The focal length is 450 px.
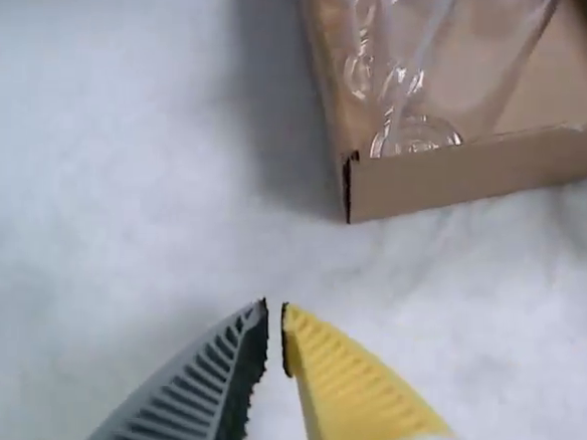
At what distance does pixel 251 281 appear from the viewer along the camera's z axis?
0.175 meters

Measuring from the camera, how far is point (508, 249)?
167 millimetres

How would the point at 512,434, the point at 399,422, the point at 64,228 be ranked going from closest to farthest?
the point at 399,422
the point at 512,434
the point at 64,228

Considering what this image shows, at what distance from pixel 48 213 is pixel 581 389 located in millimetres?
215

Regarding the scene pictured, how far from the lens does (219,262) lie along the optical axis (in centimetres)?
18.1

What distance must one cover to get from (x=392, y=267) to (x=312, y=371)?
0.255 ft

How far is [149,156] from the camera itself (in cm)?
20.5

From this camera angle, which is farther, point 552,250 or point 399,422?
point 552,250

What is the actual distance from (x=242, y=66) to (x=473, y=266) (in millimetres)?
136

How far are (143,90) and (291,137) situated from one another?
0.076 m

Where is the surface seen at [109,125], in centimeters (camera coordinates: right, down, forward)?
(-8.5, -4.4, 21.2)

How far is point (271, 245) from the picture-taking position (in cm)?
17.9

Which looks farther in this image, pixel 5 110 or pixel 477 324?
pixel 5 110

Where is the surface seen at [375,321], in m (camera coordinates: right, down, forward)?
(0.029, 0.036, 0.161)

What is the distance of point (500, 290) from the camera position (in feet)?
0.525

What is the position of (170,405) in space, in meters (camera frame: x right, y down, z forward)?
(-0.024, 0.036, 0.089)

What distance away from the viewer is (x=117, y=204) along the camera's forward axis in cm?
19.8

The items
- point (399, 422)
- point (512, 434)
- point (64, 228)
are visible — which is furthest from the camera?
point (64, 228)

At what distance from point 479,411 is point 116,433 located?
4.55 inches

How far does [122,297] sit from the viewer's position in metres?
0.181

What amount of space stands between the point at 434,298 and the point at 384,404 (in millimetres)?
81

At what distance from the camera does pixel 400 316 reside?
163 mm

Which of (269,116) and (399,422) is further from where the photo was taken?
(269,116)
